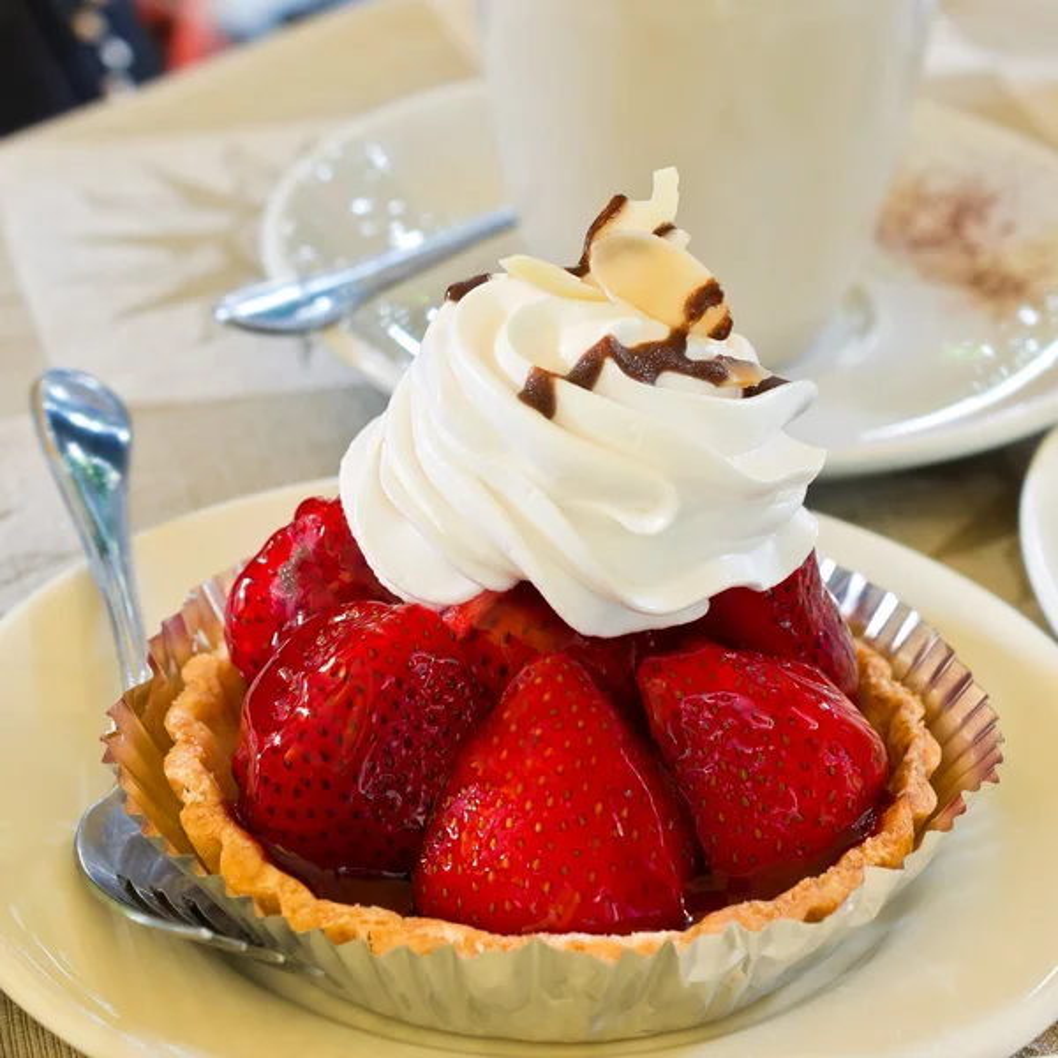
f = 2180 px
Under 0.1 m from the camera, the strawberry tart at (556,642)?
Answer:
no
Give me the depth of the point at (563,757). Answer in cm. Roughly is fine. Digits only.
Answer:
25
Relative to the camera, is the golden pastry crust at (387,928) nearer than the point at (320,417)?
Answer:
yes
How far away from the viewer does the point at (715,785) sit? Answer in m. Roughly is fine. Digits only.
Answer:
0.26
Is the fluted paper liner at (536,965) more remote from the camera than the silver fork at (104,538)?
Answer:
no
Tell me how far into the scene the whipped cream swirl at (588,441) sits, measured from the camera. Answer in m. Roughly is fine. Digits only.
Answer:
0.26
